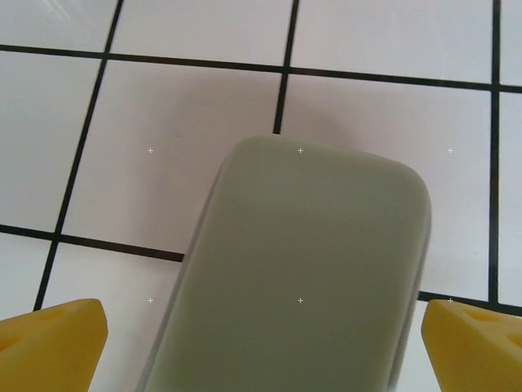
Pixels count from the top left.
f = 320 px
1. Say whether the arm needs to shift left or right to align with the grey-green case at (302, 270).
To center on the grey-green case at (302, 270), the arm must translate right.
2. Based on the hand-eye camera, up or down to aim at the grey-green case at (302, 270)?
Judging by the wrist camera, the tool tip reaches alignment with the grey-green case at (302, 270) by moving up.
